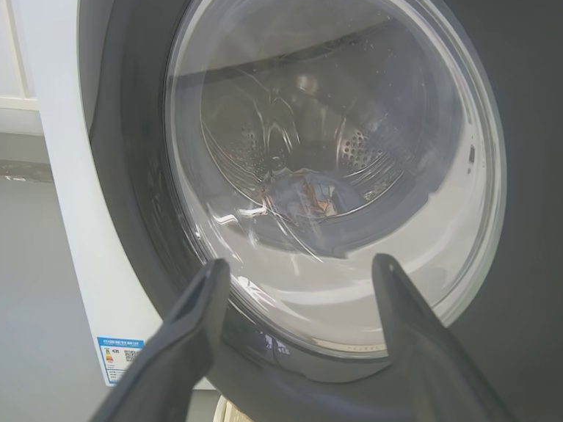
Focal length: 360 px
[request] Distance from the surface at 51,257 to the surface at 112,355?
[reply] Best guess: 0.446m.
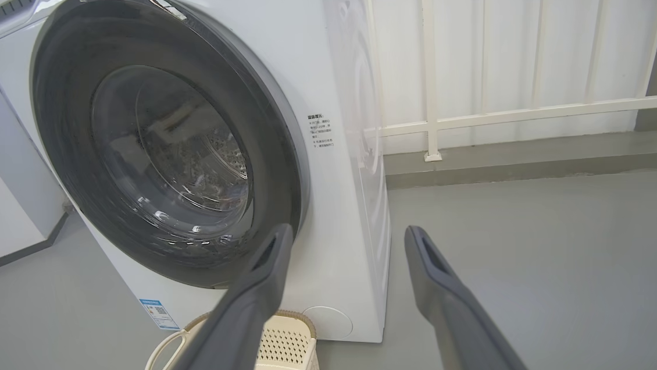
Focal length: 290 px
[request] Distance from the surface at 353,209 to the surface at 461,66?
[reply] Best guess: 0.912m.
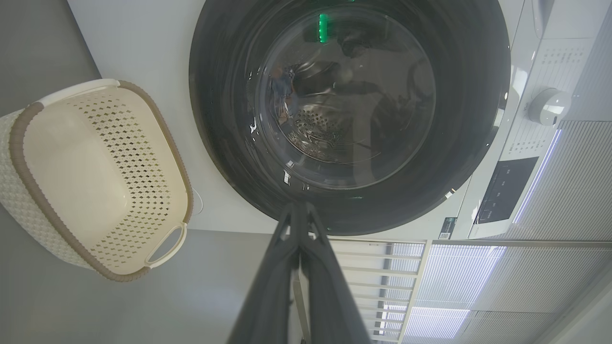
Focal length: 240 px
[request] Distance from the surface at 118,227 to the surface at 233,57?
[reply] Best guess: 0.398m.
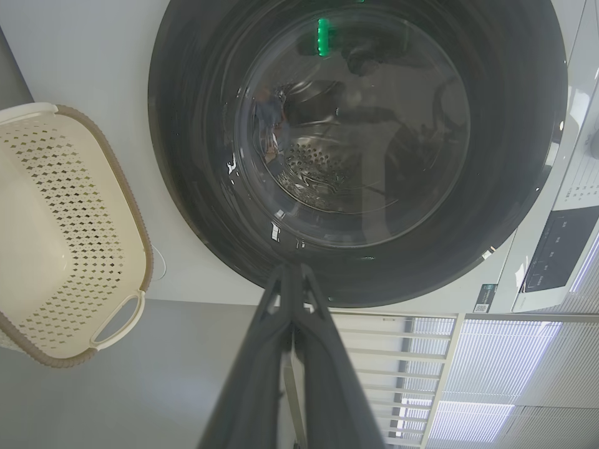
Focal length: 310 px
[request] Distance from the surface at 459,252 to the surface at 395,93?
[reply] Best guess: 0.210m.
